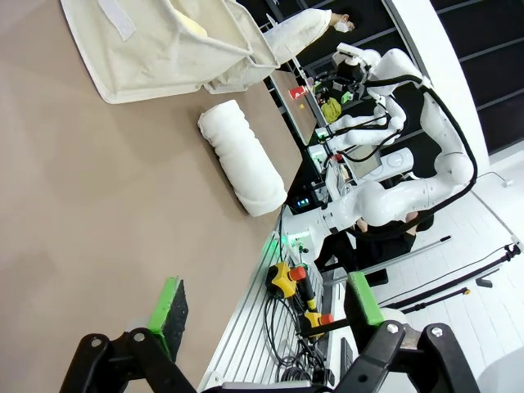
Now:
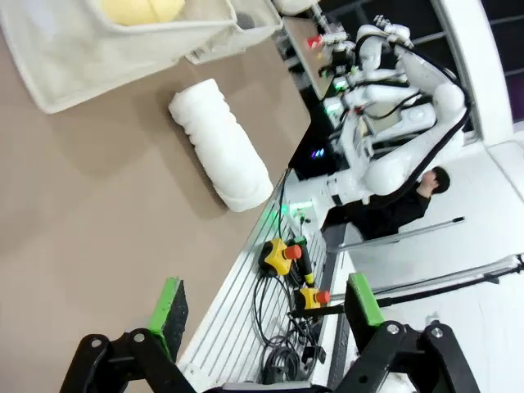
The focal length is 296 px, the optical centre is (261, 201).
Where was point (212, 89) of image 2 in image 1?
[235, 108]
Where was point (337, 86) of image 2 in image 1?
[319, 134]
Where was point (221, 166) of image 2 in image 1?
[245, 172]
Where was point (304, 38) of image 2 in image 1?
[287, 90]
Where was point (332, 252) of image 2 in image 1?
[328, 285]
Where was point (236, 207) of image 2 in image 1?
[256, 210]
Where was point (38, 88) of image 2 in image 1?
[102, 80]
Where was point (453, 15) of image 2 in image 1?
[424, 58]
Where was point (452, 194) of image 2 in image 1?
[436, 230]
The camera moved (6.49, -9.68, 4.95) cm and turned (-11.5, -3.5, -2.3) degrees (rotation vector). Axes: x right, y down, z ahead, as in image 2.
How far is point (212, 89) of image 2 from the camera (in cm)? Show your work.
In image 1: (235, 108)
Lens distortion: too large to triangulate
Depth by eye ~ 41.0 cm
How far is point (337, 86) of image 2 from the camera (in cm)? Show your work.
In image 1: (319, 134)
Lens distortion: too large to triangulate
Depth by eye ~ 218.3 cm
